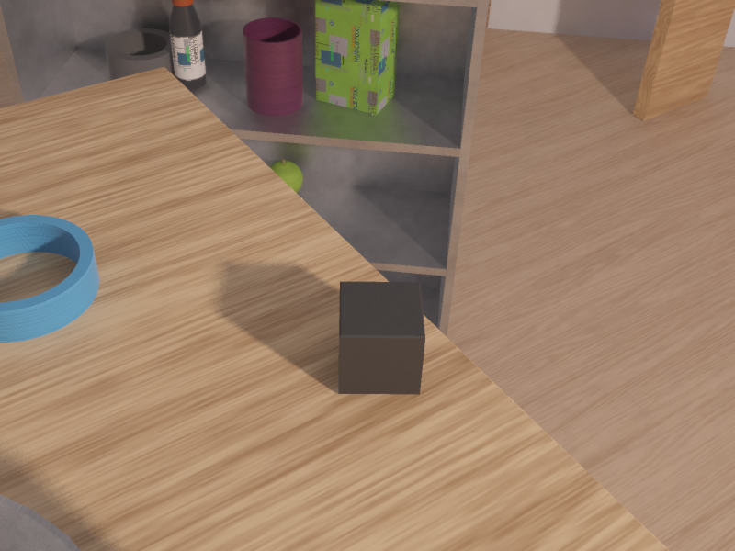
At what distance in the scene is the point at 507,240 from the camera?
178.8 cm

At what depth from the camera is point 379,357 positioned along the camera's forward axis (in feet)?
1.55

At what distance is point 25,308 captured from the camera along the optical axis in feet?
1.65

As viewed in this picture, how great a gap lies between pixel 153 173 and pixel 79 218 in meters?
0.07

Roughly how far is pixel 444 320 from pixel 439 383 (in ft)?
3.03

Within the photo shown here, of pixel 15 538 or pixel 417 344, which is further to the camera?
pixel 417 344

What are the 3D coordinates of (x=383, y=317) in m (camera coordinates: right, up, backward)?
(0.009, -0.022, -0.474)

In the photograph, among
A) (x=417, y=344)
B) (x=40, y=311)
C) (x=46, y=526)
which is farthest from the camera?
(x=40, y=311)

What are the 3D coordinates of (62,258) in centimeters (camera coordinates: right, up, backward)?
(-19.6, 1.1, -57.3)

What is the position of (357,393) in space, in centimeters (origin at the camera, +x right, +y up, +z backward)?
(-0.5, -6.5, -49.1)

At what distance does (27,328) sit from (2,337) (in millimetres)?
15

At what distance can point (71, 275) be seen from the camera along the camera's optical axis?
0.53m

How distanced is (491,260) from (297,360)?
1.26m

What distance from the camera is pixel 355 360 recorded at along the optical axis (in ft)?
1.55

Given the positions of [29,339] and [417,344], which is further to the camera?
[29,339]

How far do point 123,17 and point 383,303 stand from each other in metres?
1.04

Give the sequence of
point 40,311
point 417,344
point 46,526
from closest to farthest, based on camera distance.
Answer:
1. point 46,526
2. point 417,344
3. point 40,311

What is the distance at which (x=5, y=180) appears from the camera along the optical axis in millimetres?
638

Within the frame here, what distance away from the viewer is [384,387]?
0.49 meters

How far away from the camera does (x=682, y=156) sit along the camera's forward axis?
80.76 inches

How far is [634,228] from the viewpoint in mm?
1833

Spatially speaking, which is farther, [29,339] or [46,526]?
[29,339]
